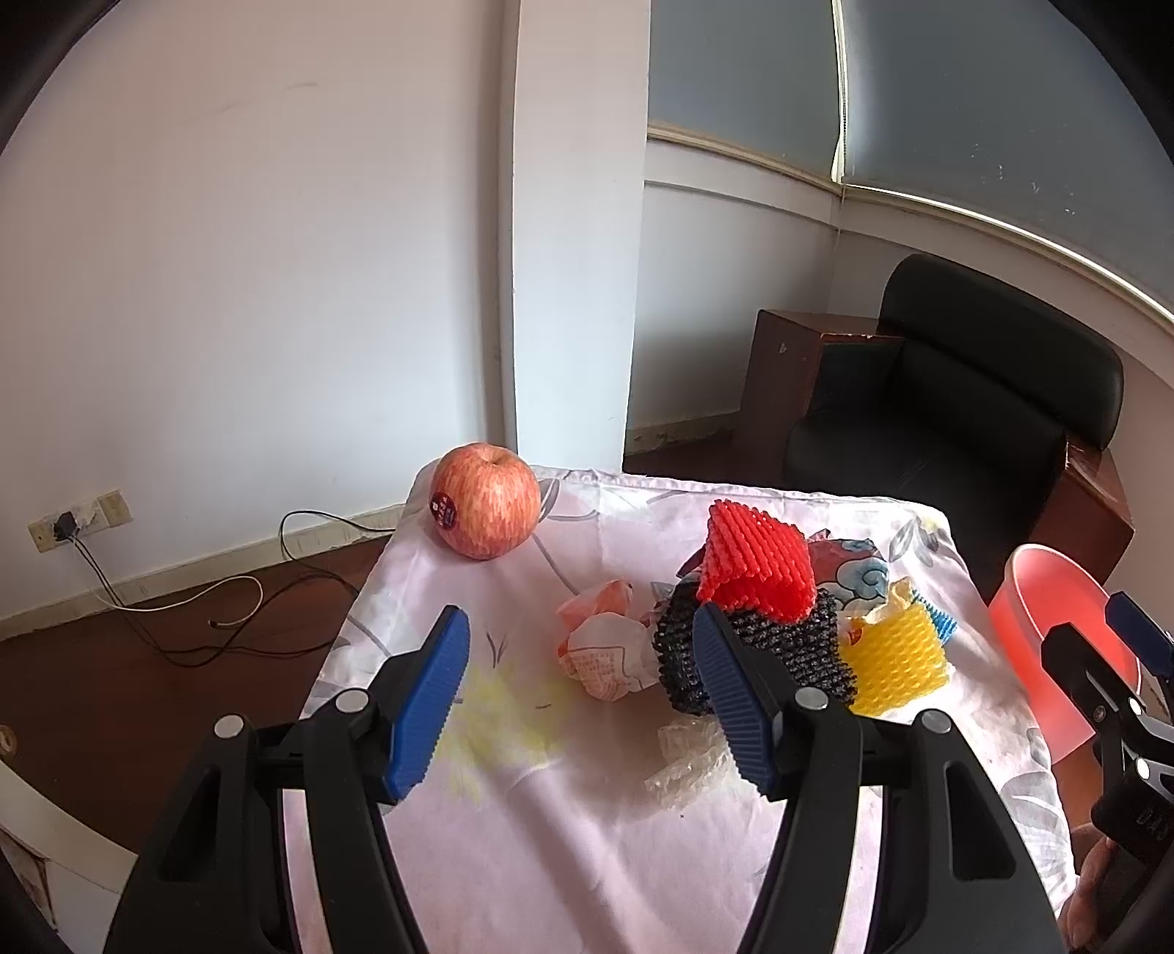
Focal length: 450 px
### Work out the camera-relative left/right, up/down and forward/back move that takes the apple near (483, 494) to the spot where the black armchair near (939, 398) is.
39.9 in to the right, 10.3 in up and 24.0 in forward

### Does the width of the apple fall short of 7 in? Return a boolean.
true

